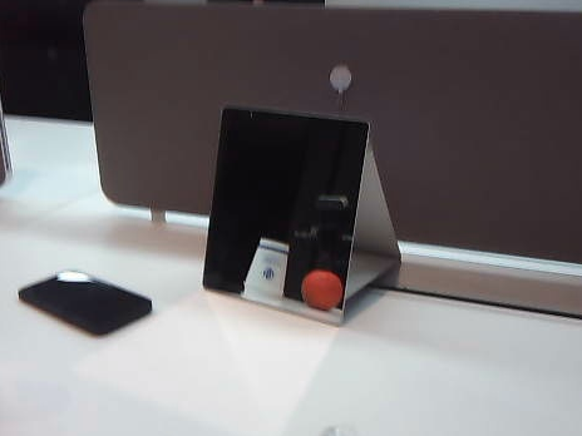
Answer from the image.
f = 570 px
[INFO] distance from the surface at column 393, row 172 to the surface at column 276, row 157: 214 mm
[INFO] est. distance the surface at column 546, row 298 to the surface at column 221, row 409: 448 mm
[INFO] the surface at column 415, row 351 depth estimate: 601 mm
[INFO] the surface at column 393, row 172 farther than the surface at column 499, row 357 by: 227 mm
